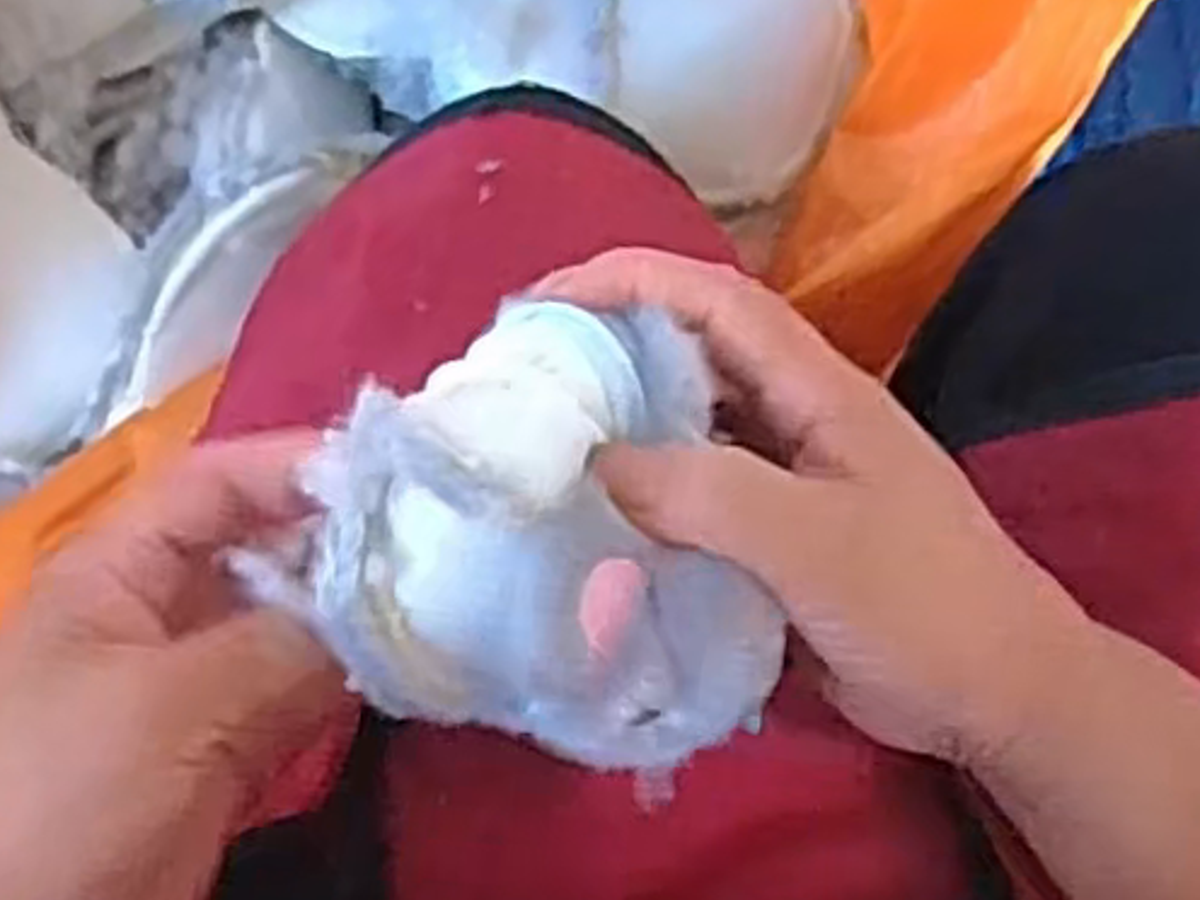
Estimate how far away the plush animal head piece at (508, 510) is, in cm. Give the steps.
Edge pixels: (248, 588), (765, 591)
Physical size: about 11.4 cm
Size in pixels = sqrt((765 - 248)^2 + (591 - 588)^2) = 517 px
Focal length: about 1510 px
Depth = focal length * physical size / size in pixels = 1510 * 11.4 / 517 = 33.3 cm
